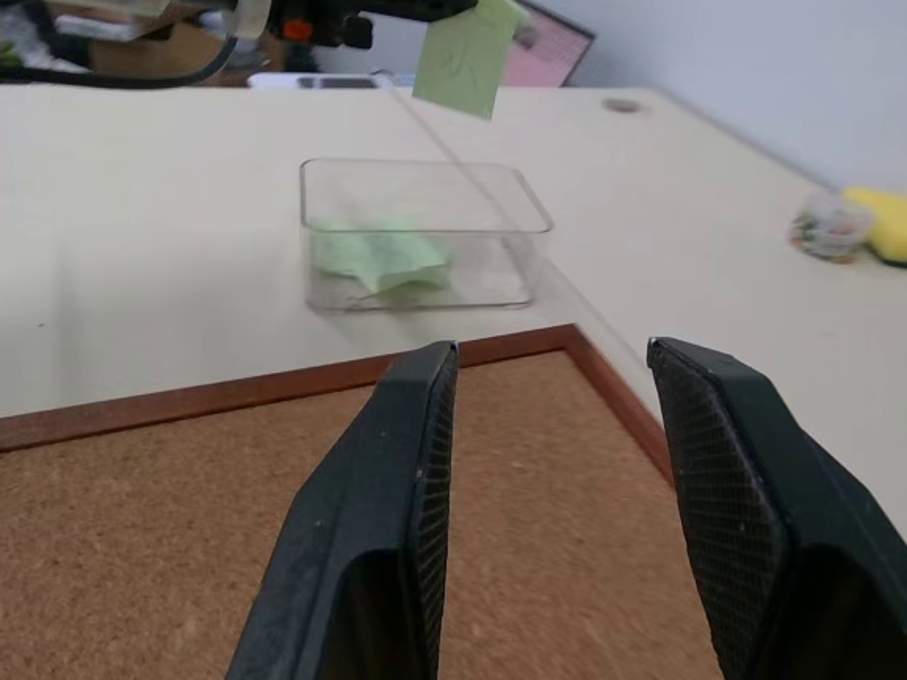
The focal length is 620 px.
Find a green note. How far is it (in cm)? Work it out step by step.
Pixel: (464, 54)
Endpoints: (427, 27), (506, 55)
Span in the image = √((506 − 427)² + (55 − 27)²) = 84 px
True span ≈ 4.1 cm
Distance = focal length × true span ÷ span in the image = 620 × 4.1 ÷ 84 = 30.3 cm
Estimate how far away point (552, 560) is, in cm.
23.4
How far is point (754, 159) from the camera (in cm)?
70.9
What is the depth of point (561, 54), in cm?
94.2
